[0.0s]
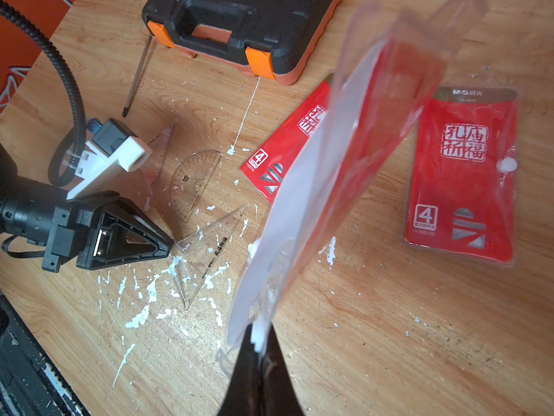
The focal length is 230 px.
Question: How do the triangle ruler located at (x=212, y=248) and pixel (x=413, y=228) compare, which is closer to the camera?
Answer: When the triangle ruler located at (x=212, y=248) and pixel (x=413, y=228) are compared by distance to the camera, the closer is pixel (x=413, y=228).

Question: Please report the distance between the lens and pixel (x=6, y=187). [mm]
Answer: From the viewpoint of this photo, pixel (x=6, y=187) is 208 mm away.

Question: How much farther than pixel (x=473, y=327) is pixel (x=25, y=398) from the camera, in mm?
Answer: The additional distance from the camera to pixel (x=25, y=398), beyond pixel (x=473, y=327), is 77 mm.

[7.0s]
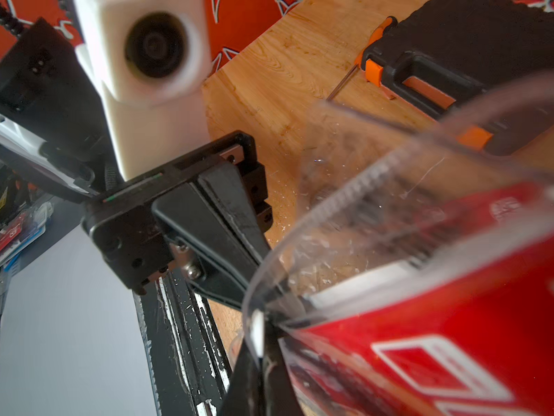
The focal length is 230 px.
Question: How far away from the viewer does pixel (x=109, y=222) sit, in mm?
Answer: The image puts pixel (x=109, y=222) at a depth of 107 mm.

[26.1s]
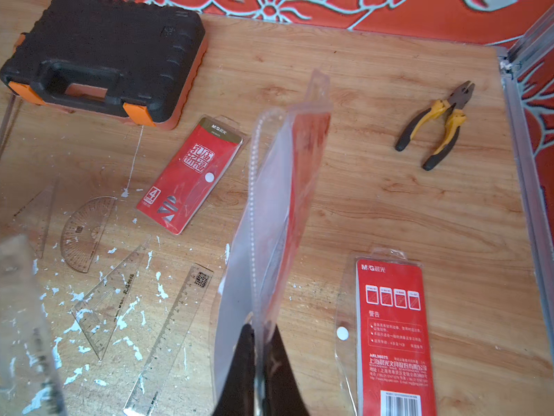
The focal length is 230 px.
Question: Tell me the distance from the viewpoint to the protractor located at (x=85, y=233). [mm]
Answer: By my estimate, the protractor located at (x=85, y=233) is 299 mm from the camera.

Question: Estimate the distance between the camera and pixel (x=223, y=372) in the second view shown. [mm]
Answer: The range from the camera to pixel (x=223, y=372) in the second view shown is 341 mm.

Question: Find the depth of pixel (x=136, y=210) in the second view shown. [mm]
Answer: By my estimate, pixel (x=136, y=210) in the second view shown is 112 mm from the camera.

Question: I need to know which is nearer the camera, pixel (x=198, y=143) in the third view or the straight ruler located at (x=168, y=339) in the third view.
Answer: Out of pixel (x=198, y=143) in the third view and the straight ruler located at (x=168, y=339) in the third view, closest to the camera is the straight ruler located at (x=168, y=339) in the third view.

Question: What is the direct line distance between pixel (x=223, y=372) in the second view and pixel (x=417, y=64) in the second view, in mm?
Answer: Measured in 3D, the distance from pixel (x=223, y=372) in the second view to pixel (x=417, y=64) in the second view is 535 mm.

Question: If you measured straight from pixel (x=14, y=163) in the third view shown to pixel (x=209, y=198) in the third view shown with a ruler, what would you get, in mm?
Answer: From pixel (x=14, y=163) in the third view shown to pixel (x=209, y=198) in the third view shown it is 313 mm.

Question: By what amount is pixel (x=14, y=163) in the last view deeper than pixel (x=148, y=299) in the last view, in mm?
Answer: From the viewpoint, pixel (x=14, y=163) in the last view is farther than pixel (x=148, y=299) in the last view by approximately 49 mm.

